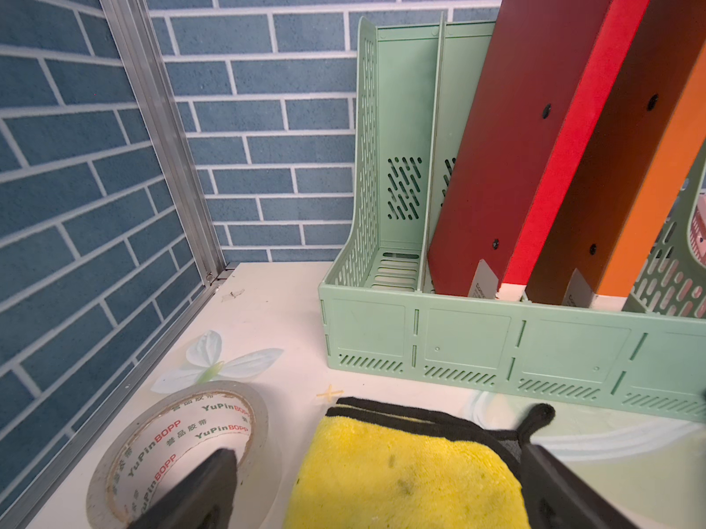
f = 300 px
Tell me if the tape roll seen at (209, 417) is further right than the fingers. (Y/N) N
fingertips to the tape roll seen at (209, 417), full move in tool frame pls left 0.129 m, then down 0.102 m, then forward 0.093 m
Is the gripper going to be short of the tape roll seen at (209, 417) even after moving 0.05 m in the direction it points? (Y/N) Y
